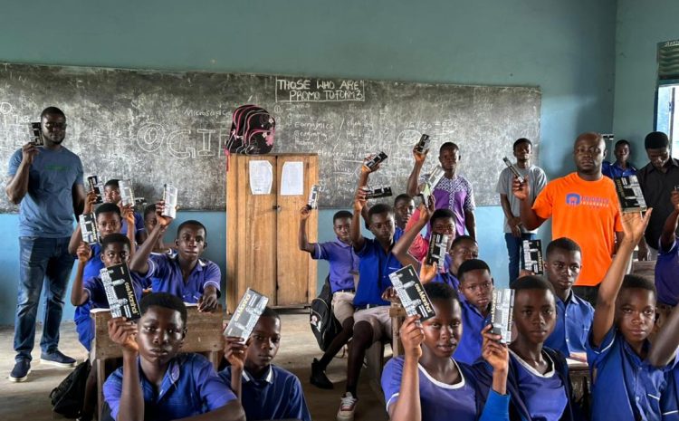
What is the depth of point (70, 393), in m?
3.428
